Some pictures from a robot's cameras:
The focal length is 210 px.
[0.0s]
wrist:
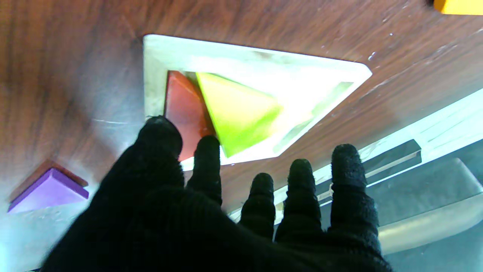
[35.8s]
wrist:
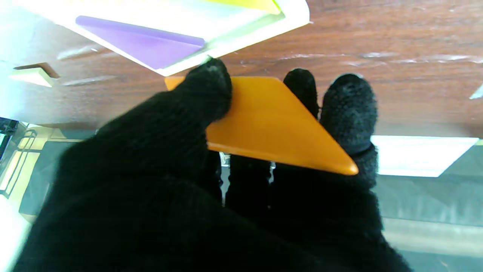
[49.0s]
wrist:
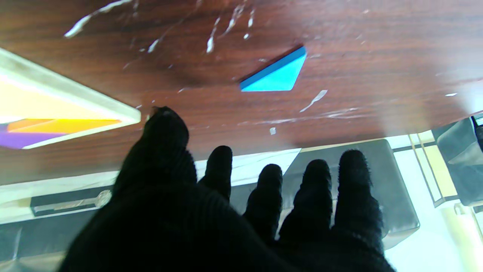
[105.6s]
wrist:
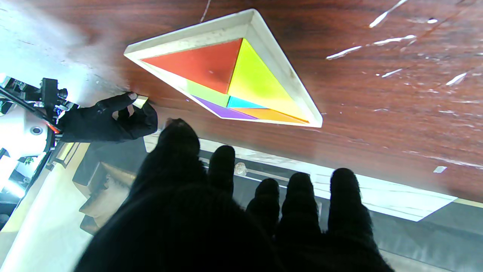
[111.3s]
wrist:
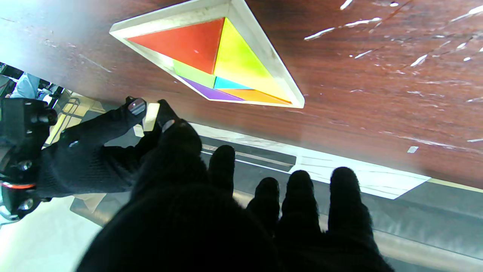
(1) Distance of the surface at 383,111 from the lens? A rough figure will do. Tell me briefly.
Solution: Estimated at 0.22m.
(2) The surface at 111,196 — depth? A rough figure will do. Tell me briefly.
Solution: Roughly 0.66m.
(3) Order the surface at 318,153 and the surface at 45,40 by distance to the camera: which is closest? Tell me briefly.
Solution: The surface at 45,40, by the look of it.
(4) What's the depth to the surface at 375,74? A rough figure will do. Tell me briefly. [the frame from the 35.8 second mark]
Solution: That's 0.21m.
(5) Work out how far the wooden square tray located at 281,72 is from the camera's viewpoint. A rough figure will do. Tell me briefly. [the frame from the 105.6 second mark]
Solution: The camera is 0.16m from the wooden square tray located at 281,72.
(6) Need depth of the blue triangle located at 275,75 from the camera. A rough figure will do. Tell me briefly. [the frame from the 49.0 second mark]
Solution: 0.18m or so.
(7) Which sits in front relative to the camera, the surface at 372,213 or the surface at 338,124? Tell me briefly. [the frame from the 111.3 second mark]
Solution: The surface at 338,124 is nearer.
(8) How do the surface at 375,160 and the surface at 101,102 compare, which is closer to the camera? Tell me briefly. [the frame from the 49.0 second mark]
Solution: The surface at 101,102 sits closer.
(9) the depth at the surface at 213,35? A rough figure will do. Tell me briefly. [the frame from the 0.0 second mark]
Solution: 0.11m or so.
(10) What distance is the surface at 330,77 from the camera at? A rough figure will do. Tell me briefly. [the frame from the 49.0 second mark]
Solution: Maybe 0.21m.
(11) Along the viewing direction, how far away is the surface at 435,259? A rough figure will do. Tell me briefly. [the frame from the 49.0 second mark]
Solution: 0.53m, roughly.
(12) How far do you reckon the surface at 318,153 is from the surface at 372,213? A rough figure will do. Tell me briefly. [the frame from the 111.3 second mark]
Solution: Just about 0.20m.
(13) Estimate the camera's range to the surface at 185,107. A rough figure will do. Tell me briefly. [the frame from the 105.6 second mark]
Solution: Close to 0.34m.
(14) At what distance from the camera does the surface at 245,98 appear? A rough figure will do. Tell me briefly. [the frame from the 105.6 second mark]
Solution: That's 0.22m.
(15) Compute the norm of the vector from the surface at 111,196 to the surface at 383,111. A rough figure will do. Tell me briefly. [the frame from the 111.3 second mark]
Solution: 0.76m or so.
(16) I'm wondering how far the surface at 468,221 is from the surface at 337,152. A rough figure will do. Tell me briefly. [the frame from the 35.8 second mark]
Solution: It's about 0.47m.
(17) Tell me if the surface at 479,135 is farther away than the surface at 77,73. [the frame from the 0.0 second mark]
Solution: yes
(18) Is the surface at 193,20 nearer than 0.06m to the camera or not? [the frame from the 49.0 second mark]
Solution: no
